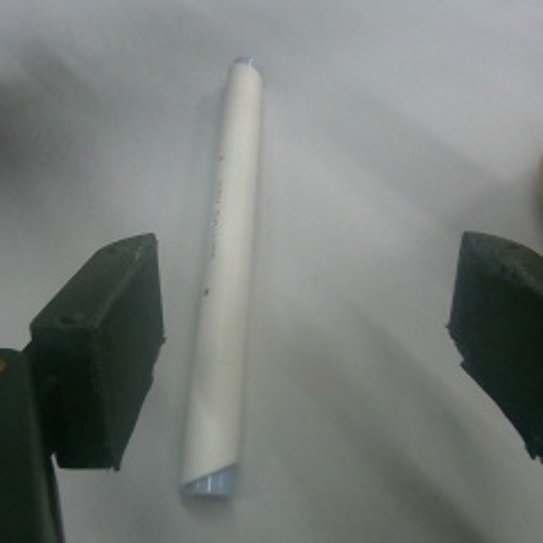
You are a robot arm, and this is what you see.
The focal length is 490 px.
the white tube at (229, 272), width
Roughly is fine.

The real-world width of the white tube at (229, 272) is close to 12 mm.

